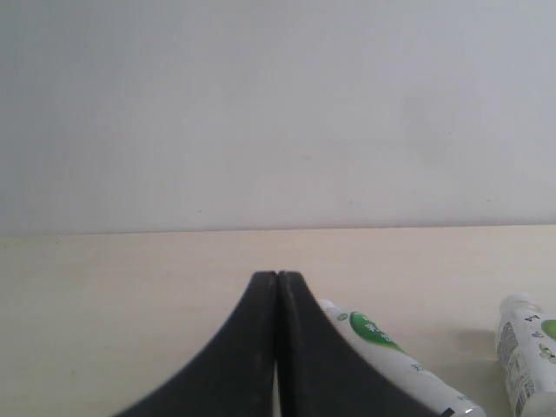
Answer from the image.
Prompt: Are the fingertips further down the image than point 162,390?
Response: no

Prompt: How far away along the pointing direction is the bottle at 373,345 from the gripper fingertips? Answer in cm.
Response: 19 cm

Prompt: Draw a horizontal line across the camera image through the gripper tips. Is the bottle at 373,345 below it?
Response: yes

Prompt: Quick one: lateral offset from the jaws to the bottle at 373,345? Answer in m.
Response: right by 0.08 m

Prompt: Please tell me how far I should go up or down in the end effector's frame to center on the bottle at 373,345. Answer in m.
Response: down by 0.18 m

